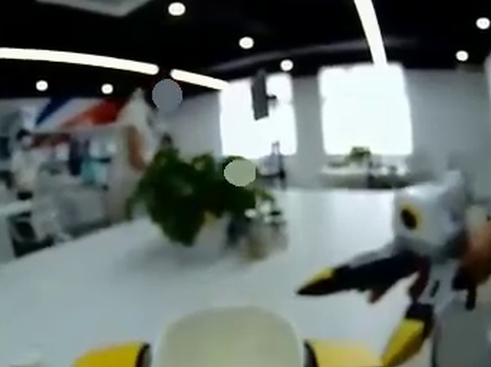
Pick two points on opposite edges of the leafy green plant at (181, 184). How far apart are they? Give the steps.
Real size ~ 27.1 cm
Edges: (151, 164), (235, 220)
Apparent size = sqrt((235 - 151)**2 + (220 - 164)**2) = 101 px
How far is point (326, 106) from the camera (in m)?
5.00
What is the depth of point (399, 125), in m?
4.36
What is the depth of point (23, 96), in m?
4.28
